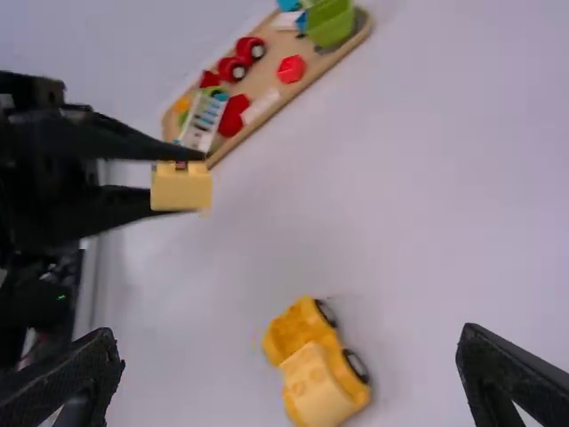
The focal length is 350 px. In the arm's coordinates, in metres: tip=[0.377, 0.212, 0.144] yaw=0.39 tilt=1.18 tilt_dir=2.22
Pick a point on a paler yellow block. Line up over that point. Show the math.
Paler yellow block: at (182, 186)
Going straight down, the gripper lands at: (443, 419)
Error right in the image: about -0.069 m
Error up in the image: about 0.096 m
Image right, in the arm's axes = (cos(yaw), sin(yaw)) = (cos(0.39), sin(0.39)) = (0.925, 0.380)
Image up, in the arm's axes = (-sin(yaw), cos(yaw)) = (-0.380, 0.925)
Move = error right * image right + error up * image up = -0.069 * (0.925, 0.380) + 0.096 * (-0.380, 0.925) = (-0.100, 0.063) m
New position = tip + move = (0.377, 0.212) + (-0.100, 0.063) = (0.277, 0.275) m
Length of the move = sqrt((-0.100)^2 + 0.063^2) = 0.118 m
Lined up before moving (within 0.02 m)? 0.118 >= 0.02, so no
